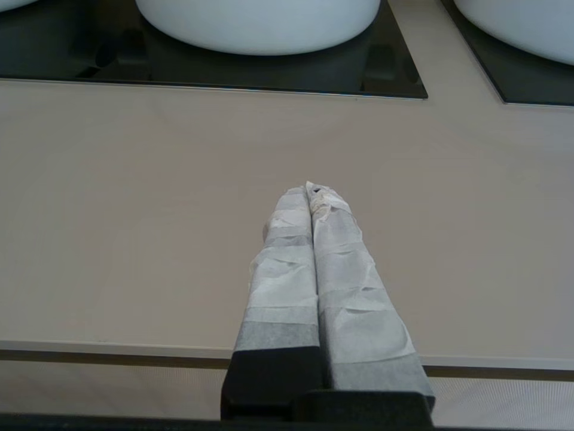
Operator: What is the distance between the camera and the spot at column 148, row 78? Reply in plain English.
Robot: Along the camera's viewing axis, the spot at column 148, row 78 is 39.5 cm out.
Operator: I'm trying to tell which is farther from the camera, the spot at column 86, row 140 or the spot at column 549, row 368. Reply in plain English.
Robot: Between the spot at column 86, row 140 and the spot at column 549, row 368, the object deeper in the scene is the spot at column 86, row 140.
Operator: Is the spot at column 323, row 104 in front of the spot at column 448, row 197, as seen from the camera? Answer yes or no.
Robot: no
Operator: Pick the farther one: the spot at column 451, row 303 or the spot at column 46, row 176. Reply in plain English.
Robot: Of the two, the spot at column 451, row 303 and the spot at column 46, row 176, the farther is the spot at column 46, row 176.
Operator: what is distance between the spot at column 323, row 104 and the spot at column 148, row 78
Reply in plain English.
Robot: The distance from the spot at column 323, row 104 to the spot at column 148, row 78 is 18.3 cm.
